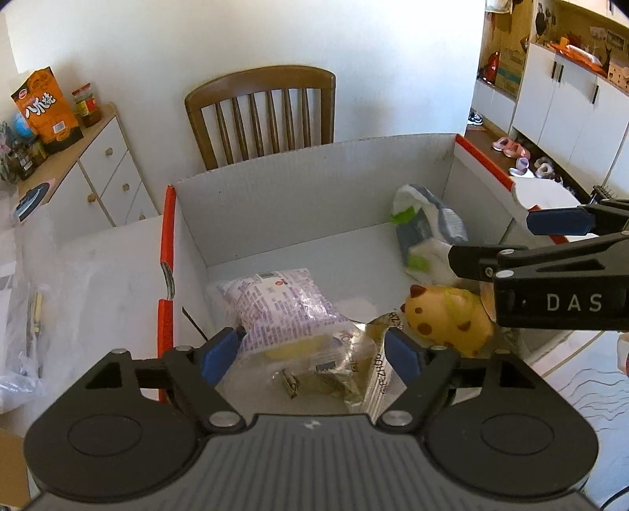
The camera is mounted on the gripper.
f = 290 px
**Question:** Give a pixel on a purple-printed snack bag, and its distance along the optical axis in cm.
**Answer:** (281, 305), 16.9 cm

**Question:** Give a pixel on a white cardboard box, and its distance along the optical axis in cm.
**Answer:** (299, 189), 25.5 cm

